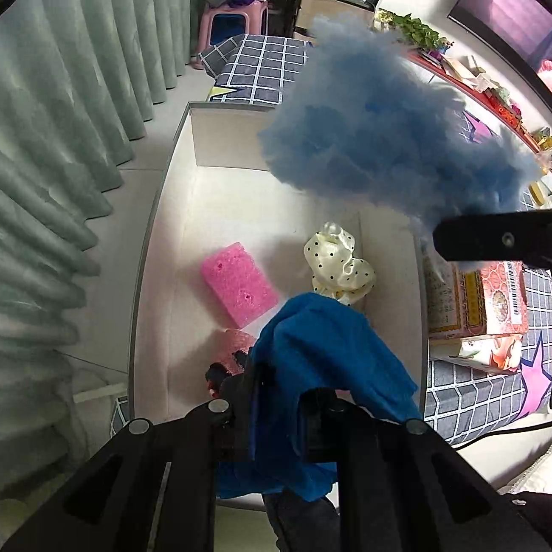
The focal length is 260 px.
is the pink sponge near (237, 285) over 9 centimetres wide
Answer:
no
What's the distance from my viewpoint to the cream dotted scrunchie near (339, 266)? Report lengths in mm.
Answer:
210 millimetres
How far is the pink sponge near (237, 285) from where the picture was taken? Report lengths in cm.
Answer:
22.8 centimetres
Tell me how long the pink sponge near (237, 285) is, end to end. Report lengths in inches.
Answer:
2.8 inches
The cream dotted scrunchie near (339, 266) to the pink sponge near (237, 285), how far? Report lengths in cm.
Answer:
8.9 centimetres
